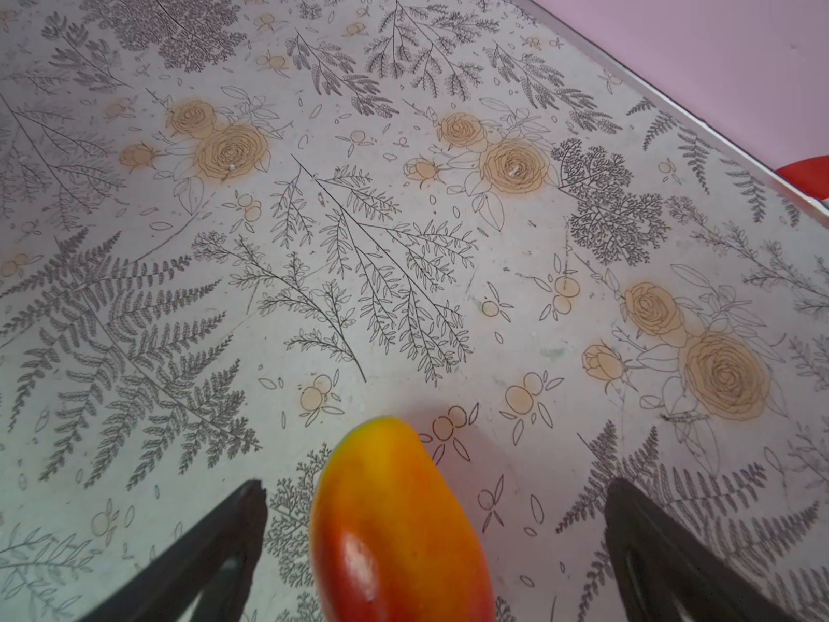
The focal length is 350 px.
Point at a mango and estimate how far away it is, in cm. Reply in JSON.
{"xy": [397, 560], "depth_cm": 10.3}
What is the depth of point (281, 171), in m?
0.21
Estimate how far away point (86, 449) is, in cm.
15.1
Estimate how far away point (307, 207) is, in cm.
19.9
